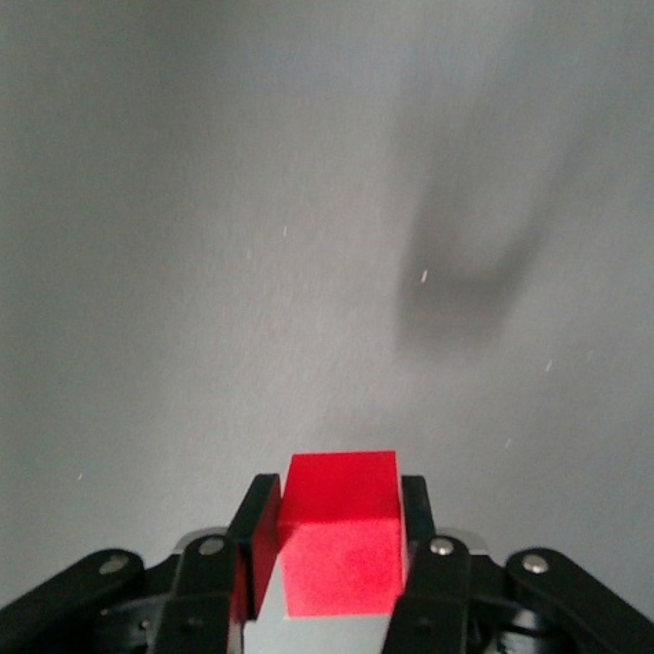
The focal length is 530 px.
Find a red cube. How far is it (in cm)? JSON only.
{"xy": [339, 526], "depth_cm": 14.1}
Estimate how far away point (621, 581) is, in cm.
27.2
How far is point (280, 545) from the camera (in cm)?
14.3
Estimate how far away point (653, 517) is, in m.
0.256
